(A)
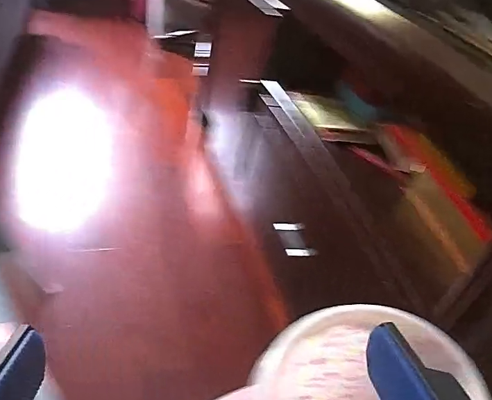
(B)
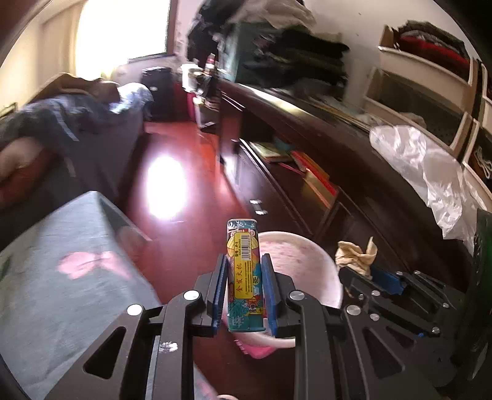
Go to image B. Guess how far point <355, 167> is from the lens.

28.4 centimeters

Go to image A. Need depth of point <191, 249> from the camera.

99.0 centimeters

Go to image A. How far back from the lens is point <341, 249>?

64.7 centimeters

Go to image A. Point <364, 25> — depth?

54.0 centimeters

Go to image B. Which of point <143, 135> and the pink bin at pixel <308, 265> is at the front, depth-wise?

The pink bin at pixel <308, 265>

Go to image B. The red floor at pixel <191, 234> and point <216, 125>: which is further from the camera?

Point <216, 125>

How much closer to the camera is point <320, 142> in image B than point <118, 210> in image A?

67.0 centimeters

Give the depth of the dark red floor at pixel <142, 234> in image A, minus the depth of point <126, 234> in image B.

59.3 centimeters

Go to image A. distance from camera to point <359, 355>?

40.6 centimeters

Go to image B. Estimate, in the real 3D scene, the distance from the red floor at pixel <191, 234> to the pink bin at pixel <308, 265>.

65.2 centimeters

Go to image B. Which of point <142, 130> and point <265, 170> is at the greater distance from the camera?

Point <142, 130>

